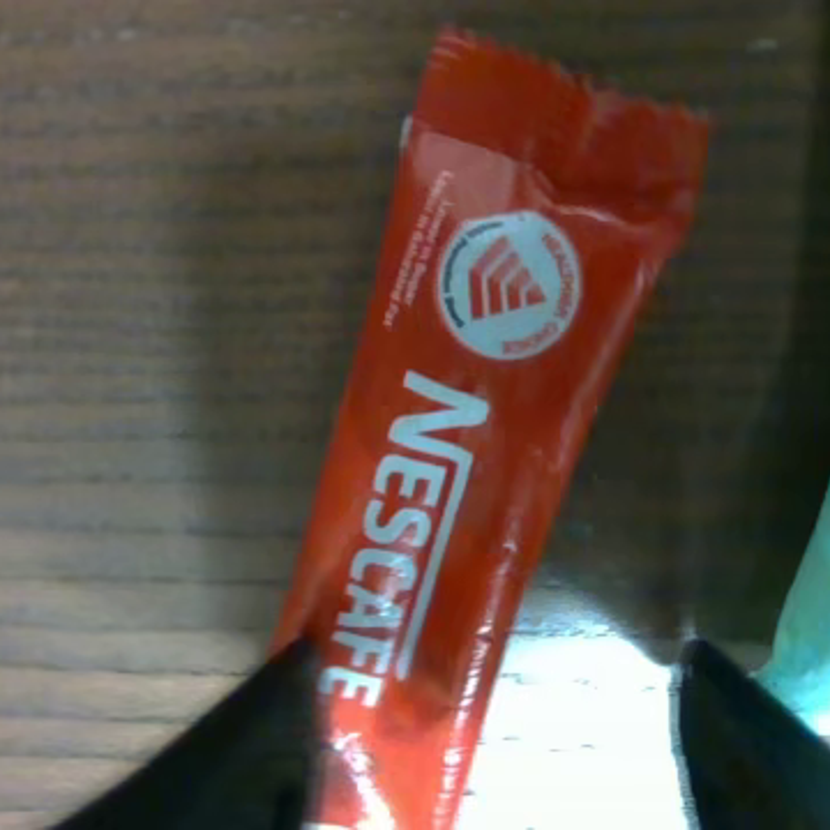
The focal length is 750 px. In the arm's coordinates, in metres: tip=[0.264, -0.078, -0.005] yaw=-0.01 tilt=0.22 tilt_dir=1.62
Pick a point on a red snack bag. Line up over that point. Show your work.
Red snack bag: at (549, 164)
Where the gripper would land: (485, 680)
Gap right in the image ~ 0.006 m
Gap up in the image ~ 0.062 m
Image right, in the arm's axes = (cos(yaw), sin(yaw)) = (cos(-0.01), sin(-0.01)) = (1.000, -0.010)
Image up, in the arm's axes = (-sin(yaw), cos(yaw)) = (0.010, 1.000)
Move = gap right * image right + gap up * image up = 0.006 * (1.000, -0.010) + 0.062 * (0.010, 1.000) = (0.007, 0.062) m
Target = tip + move = (0.264, -0.078) + (0.007, 0.062) = (0.271, -0.016) m
Distance to move = sqrt(0.007**2 + 0.062**2) = 0.062 m
Lined up to begin with (within 0.02 m)? 0.062 >= 0.02, so no
